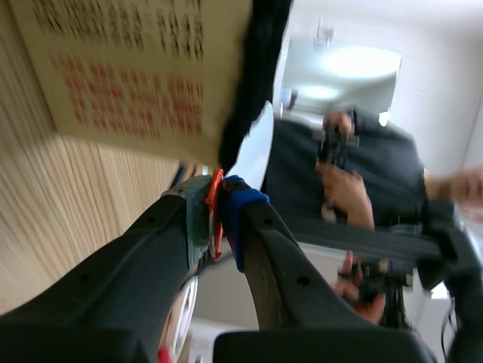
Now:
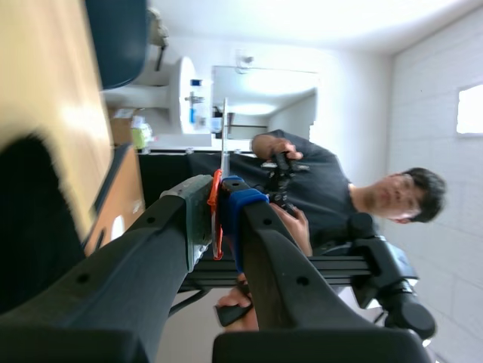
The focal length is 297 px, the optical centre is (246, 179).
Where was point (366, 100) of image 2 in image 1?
[451, 91]
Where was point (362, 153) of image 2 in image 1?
[435, 149]
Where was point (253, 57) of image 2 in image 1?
[333, 28]
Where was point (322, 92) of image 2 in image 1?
[401, 75]
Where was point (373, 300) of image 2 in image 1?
[441, 285]
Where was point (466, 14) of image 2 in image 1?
out of view
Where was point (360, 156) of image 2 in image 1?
[432, 152]
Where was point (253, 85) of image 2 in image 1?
[329, 61]
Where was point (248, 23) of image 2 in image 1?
out of view
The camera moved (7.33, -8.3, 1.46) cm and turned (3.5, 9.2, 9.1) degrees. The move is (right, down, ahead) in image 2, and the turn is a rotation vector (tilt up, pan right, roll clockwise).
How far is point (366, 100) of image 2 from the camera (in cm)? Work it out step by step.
Match in image 1: (451, 91)
Lens distortion: small
With the camera's turn undone = (451, 91) rotated by (-3.5, -9.2, -9.1) degrees = (372, 92)
Shift in y = 92 − 100 = -8 px, too small to triangulate
Estimated depth ≈ 272.8 cm
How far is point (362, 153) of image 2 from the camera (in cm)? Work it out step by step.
Match in image 1: (435, 149)
Lens distortion: small
With the camera's turn undone = (435, 149) rotated by (-3.5, -9.2, -9.1) degrees = (368, 146)
Shift in y = 146 − 153 = -7 px, too small to triangulate
Estimated depth ≈ 276.5 cm
